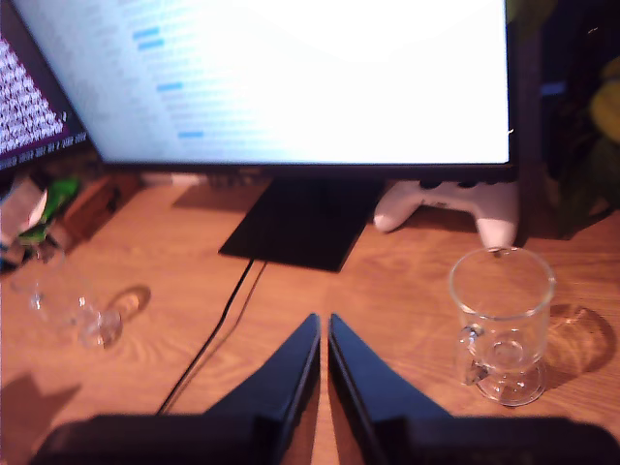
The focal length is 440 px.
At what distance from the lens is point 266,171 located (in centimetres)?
48.5

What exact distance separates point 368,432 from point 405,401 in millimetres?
11

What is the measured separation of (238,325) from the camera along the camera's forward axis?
0.483 m

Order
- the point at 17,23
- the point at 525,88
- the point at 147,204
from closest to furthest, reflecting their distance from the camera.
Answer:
the point at 525,88 → the point at 17,23 → the point at 147,204

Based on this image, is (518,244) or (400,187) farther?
(400,187)

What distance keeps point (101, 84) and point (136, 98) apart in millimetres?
53

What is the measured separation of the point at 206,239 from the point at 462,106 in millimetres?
411

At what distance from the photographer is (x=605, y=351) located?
339 mm

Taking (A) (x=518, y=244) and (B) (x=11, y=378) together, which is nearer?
(A) (x=518, y=244)

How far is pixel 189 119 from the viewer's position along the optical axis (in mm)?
490

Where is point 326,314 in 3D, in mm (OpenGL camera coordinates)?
(11, -85, -457)

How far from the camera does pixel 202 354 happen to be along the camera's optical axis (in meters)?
0.468

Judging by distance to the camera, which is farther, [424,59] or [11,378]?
[11,378]

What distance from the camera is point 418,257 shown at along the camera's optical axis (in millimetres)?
478

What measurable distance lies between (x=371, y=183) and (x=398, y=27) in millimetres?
286

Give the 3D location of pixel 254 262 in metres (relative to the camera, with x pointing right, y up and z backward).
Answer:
(-0.079, -0.037, -0.560)

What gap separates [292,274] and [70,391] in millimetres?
275

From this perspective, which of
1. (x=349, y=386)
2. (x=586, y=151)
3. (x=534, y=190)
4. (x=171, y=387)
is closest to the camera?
(x=349, y=386)

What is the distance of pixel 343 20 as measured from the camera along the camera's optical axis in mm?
342

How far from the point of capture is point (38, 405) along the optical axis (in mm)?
486

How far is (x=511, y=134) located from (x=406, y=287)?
0.600ft

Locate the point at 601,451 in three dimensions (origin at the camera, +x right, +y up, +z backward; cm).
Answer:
(3.4, -2.6, -5.2)

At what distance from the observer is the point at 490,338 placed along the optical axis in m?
0.277
